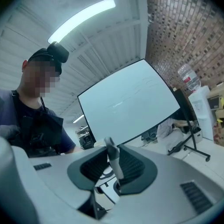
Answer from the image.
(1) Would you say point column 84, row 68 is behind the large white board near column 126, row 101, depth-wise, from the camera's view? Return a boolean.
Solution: true
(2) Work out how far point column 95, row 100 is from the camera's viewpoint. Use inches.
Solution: 33.2 in or so.
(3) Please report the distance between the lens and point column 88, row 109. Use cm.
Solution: Around 85.0 cm.
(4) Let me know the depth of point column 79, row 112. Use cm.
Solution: Its depth is about 402.4 cm.
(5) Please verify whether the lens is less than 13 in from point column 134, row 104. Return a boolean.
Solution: false
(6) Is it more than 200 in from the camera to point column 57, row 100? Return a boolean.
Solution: false
